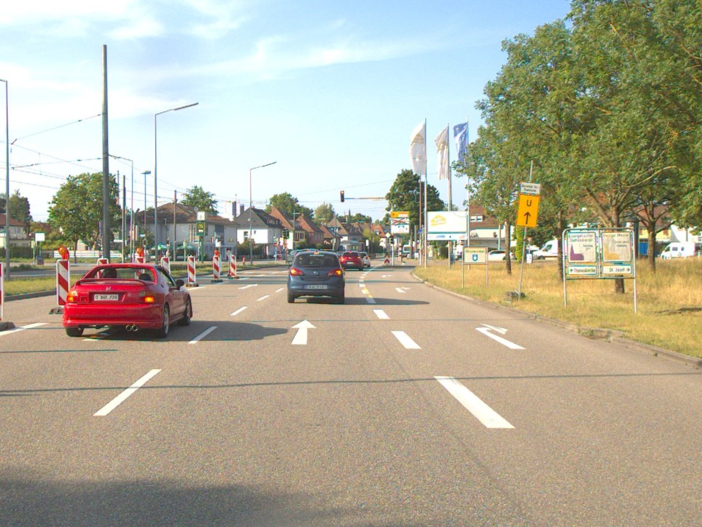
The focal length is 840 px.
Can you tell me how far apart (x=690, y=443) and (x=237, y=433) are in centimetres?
378

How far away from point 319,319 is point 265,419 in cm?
1110

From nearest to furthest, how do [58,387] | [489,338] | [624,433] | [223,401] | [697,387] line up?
1. [624,433]
2. [223,401]
3. [58,387]
4. [697,387]
5. [489,338]

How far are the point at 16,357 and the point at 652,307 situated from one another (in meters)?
17.3

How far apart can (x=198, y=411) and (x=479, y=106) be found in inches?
982

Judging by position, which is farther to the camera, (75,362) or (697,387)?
(75,362)

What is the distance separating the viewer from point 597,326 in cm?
1721

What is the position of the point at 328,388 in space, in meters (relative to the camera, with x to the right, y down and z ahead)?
(-0.26, 1.34, 9.56)

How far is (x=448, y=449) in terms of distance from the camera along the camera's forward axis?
672 centimetres

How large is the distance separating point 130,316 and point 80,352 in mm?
1018

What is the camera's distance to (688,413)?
855 centimetres

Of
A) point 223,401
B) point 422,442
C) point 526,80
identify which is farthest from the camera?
point 526,80

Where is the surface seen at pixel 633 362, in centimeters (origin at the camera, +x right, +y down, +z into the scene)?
(407, 136, 1243)

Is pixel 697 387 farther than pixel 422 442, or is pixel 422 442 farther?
pixel 697 387

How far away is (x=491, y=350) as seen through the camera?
13517mm

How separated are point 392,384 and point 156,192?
3727cm

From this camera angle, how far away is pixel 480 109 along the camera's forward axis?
3124 centimetres

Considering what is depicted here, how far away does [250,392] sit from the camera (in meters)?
9.14

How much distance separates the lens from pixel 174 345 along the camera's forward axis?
13.3 meters

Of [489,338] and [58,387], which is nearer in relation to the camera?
[58,387]

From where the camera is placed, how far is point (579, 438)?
23.7 feet

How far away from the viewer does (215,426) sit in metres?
7.41

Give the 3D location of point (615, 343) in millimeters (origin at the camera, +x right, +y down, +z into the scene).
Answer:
(4565, 1326, 14924)
